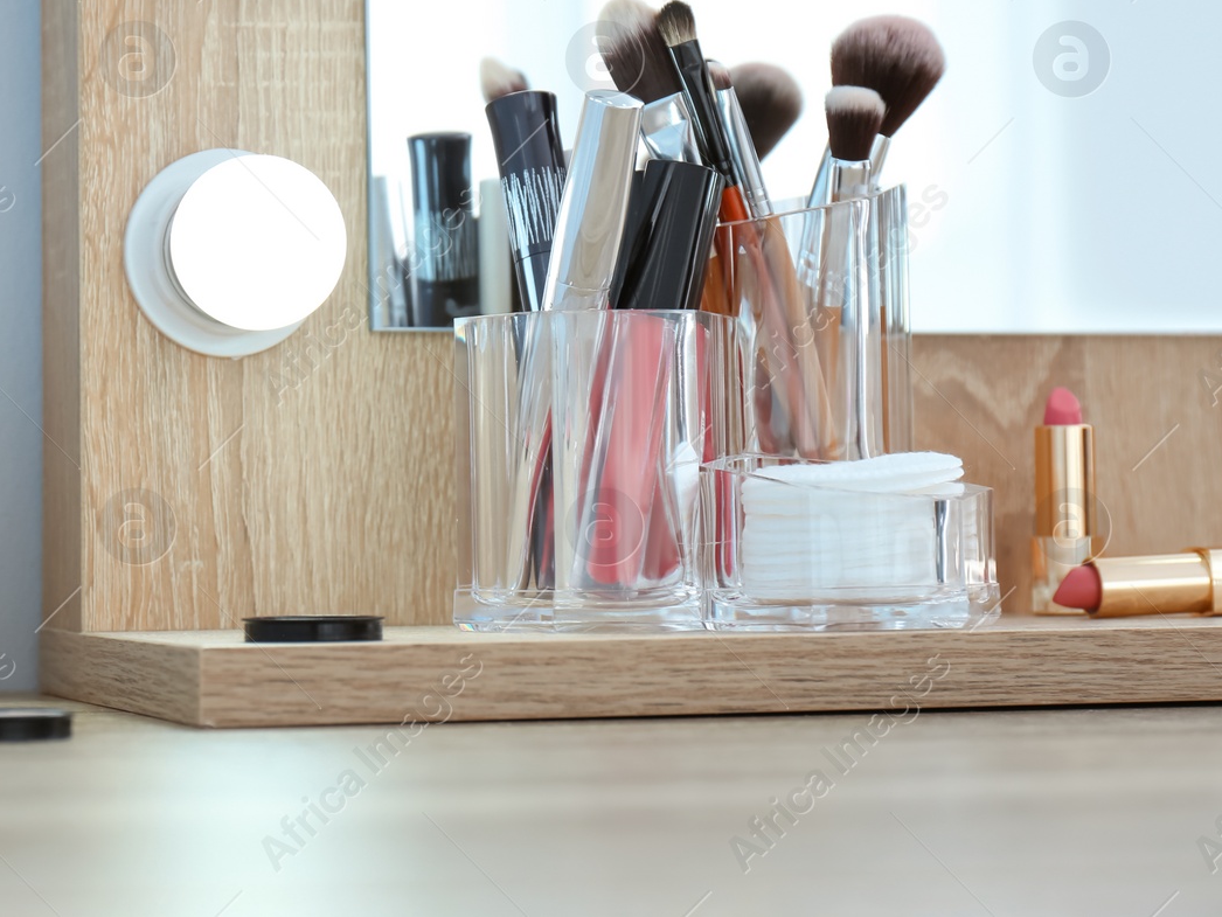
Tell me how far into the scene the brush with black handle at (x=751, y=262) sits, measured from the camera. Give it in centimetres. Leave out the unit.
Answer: 77.3
